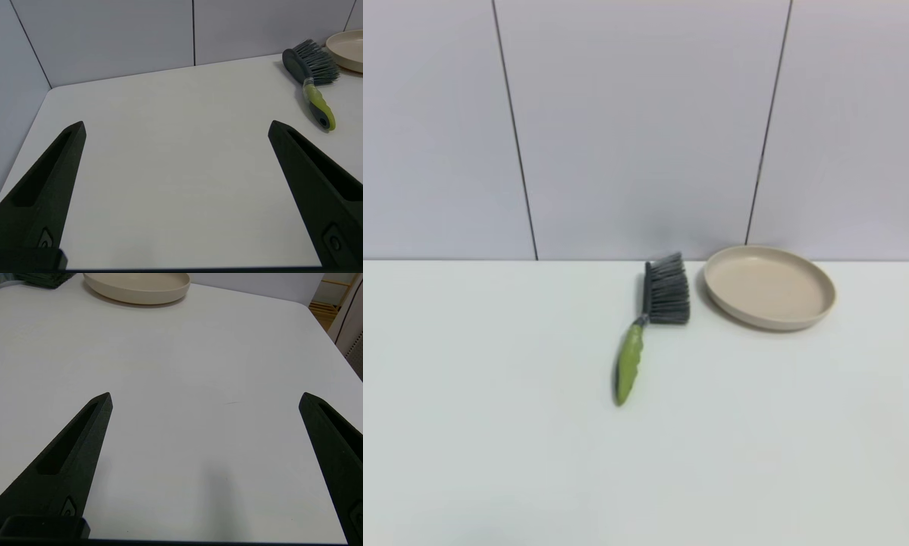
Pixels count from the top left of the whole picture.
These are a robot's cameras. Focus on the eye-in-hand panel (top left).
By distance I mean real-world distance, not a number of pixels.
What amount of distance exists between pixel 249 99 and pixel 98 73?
40.3cm

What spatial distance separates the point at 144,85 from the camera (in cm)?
62.9

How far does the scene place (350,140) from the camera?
434mm

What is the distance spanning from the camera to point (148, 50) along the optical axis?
2.088ft

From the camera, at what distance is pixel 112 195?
379mm

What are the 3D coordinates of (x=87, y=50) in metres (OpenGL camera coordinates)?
(-0.241, 0.222, -0.611)

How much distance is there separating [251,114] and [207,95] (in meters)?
0.12

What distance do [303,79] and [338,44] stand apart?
0.22 meters

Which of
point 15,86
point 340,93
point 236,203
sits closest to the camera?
point 236,203

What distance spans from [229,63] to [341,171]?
62.8 cm

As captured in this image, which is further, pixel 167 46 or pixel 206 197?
pixel 167 46

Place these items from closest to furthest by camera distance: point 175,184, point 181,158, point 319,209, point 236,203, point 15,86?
point 319,209 < point 236,203 < point 175,184 < point 181,158 < point 15,86

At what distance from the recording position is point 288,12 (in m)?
0.63

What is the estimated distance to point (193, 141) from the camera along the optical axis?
459 mm

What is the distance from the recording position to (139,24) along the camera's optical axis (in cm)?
59.0

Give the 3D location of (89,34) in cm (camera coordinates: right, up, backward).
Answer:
(-22.9, 25.1, -58.8)

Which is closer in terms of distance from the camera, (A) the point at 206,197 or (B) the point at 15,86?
(A) the point at 206,197

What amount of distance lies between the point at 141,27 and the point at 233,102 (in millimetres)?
293

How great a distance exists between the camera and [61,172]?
0.277ft

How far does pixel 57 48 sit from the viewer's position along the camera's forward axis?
59.7 centimetres

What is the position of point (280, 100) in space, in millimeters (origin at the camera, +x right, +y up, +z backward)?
(209, 75, -535)

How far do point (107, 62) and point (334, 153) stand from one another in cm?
54.9

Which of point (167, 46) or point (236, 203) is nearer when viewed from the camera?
point (236, 203)
